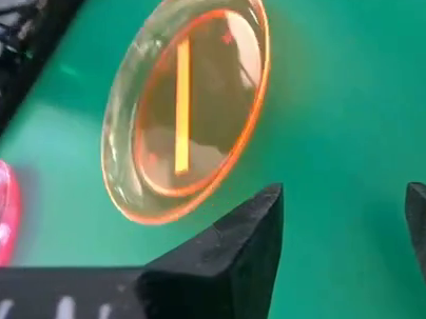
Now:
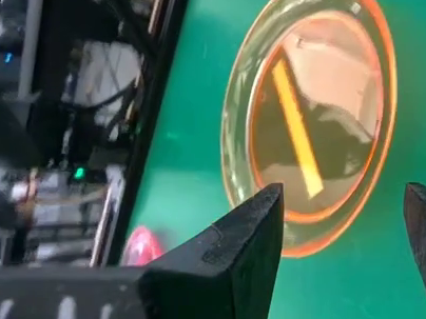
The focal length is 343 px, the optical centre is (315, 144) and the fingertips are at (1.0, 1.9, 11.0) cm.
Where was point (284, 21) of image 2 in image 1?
[192, 9]
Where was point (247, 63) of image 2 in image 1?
[149, 38]
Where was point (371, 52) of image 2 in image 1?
[256, 53]
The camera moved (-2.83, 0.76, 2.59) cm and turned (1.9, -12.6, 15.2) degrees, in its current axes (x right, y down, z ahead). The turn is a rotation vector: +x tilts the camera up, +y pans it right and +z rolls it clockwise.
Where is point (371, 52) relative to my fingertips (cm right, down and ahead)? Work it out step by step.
Same point in image 1: (256, 53)
Lens distortion: small
Without the rotation = (256, 53) rotated by (-1.9, 12.6, -15.2) degrees = (312, 75)
Disparity in x = 312 - 371 = -59 px
Pixels from centre = 312 - 315 = -3 px
Depth = (focal length × move right - pixels from centre × move ahead) / disparity = (343 × (-2.83) - (-3) × 2.59) / (-59) = (-970.69 - (-7.77)) / (-59) = -962.92 / (-59) = 16.3 cm
Right of the camera = (x - centre x) × depth / focal length = (371 - 315) × 16.3 / 343 = 2.7 cm
Down from the camera = (y - centre y) × depth / focal length = (52 - 144) × 16.3 / 343 = -4.4 cm
From the fingertips = (right, down, depth) - fingertips = (2.7, -4.4, 16.3) - (1.0, 1.9, 11.0) = (1.7, -6.3, 5.3) cm
Between the fingers? no
